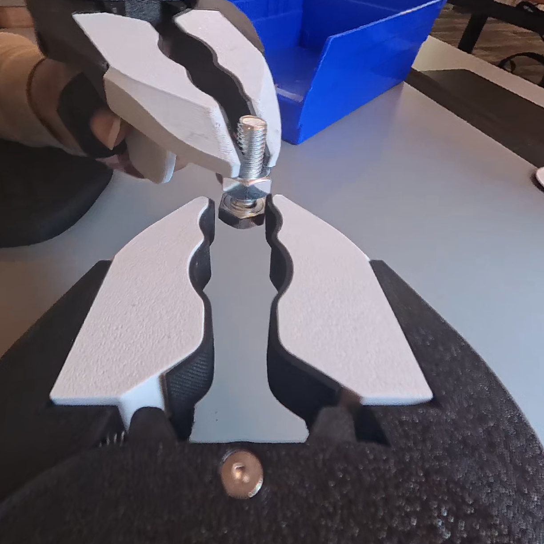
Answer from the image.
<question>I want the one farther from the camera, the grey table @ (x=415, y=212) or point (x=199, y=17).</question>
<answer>grey table @ (x=415, y=212)</answer>
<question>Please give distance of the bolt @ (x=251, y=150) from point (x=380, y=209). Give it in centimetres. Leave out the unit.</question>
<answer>20.5</answer>
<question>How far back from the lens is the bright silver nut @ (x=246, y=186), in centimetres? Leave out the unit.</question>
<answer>12.0</answer>
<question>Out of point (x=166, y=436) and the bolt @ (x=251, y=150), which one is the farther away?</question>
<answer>bolt @ (x=251, y=150)</answer>
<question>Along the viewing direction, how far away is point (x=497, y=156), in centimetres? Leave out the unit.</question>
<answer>36.9</answer>
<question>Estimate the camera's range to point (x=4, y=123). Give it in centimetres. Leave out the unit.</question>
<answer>22.9</answer>
